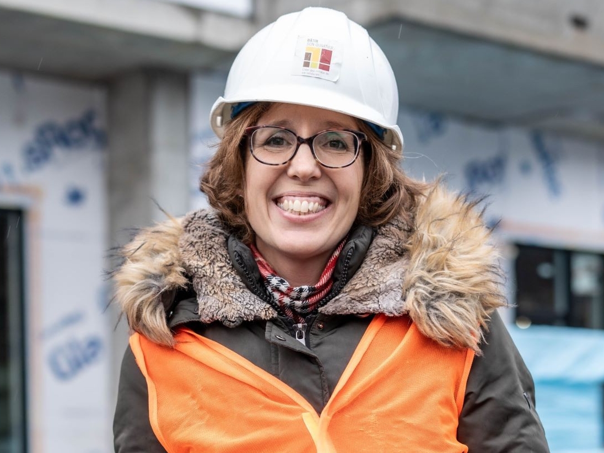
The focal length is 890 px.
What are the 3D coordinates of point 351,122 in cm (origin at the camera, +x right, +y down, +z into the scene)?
(12, -25, 214)

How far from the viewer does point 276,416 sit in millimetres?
1919

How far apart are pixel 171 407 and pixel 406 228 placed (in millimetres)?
704

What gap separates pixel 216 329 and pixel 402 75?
17.6 ft

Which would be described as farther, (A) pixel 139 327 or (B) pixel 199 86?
(B) pixel 199 86

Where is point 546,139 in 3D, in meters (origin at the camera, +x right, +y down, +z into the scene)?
(2.58, -0.92, 9.44)

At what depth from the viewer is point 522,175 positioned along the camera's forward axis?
30.2 feet

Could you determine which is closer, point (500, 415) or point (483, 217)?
point (500, 415)

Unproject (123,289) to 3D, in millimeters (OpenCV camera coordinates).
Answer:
(-430, 152, 2154)

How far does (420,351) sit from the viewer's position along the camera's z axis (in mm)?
1967

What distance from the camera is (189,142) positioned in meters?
6.75

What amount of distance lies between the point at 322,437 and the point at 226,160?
2.36 ft

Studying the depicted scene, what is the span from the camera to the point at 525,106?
824cm

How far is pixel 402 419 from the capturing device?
1.91 m

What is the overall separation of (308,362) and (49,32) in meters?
4.46

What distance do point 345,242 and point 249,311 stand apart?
0.99ft

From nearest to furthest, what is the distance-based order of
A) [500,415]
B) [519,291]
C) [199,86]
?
[500,415], [199,86], [519,291]

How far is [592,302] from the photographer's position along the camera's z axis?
9944mm

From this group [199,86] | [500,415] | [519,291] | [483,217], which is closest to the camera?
[500,415]

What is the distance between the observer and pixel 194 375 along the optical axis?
78.8 inches

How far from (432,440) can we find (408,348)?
0.66 feet

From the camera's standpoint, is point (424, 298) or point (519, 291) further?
point (519, 291)

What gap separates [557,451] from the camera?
906cm
